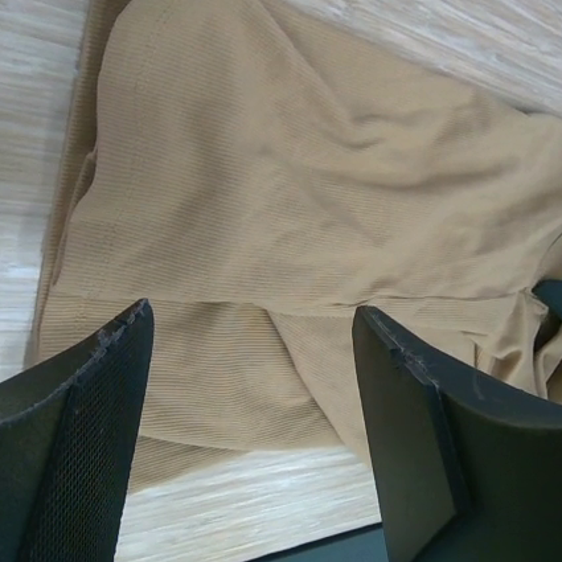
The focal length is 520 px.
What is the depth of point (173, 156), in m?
0.208
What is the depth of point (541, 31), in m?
0.289
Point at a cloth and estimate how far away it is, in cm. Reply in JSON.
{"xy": [271, 176], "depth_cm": 23.4}
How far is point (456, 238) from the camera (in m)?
0.313
